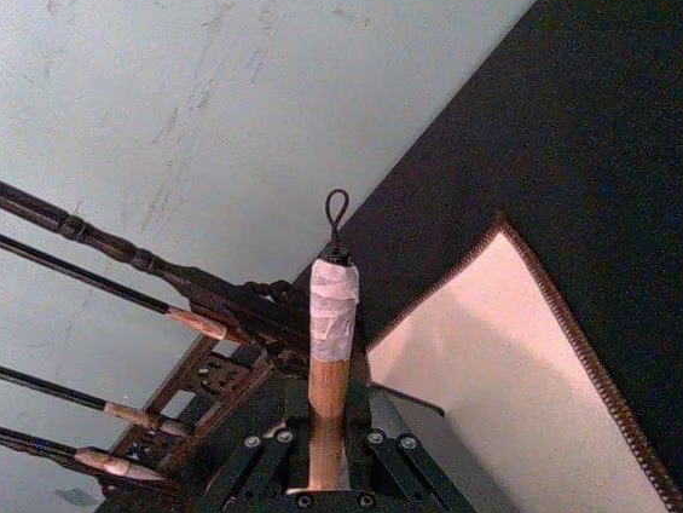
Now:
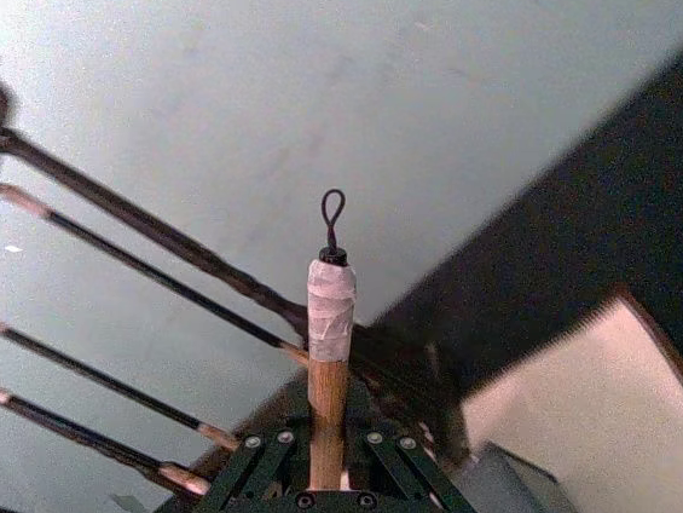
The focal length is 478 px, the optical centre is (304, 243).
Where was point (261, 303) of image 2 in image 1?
[140, 267]
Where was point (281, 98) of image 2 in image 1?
[159, 53]
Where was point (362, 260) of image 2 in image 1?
[271, 221]
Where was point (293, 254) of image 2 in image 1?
[199, 221]
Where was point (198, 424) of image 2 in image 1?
[104, 404]
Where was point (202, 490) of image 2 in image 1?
[123, 472]
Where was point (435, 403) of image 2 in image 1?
hidden
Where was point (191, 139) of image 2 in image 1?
[69, 105]
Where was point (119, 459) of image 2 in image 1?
[30, 451]
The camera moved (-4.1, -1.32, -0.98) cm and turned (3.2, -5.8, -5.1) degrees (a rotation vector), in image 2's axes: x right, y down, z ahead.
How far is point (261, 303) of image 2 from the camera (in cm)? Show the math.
Same point in image 1: (140, 267)
Lens distortion: small
With the camera's turn undone = (140, 267) rotated by (-3.2, 5.8, 5.1) degrees = (189, 281)
Shift in x = 189 − 261 = -72 px
Pixels from centre = 189 − 304 = -115 px
Depth = (focal length × move right − pixels from centre × move ahead) / shift = (478 × (-4.1) − (-115) × (-0.98)) / (-72) = (-1959.8 − 112.7) / (-72) = -2072.5 / (-72) = 28.8 cm
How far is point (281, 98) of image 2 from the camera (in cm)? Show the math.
Same point in image 1: (159, 53)
Lens distortion: small
With the camera's turn undone = (159, 53) rotated by (-3.2, 5.8, 5.1) degrees = (228, 78)
Shift in x = 228 − 281 = -53 px
Pixels from centre = 228 − 304 = -76 px
Depth = (focal length × move right − pixels from centre × move ahead) / shift = (478 × (-4.1) − (-76) × (-0.98)) / (-53) = (-1959.8 − 74.48) / (-53) = -2034.28 / (-53) = 38.4 cm
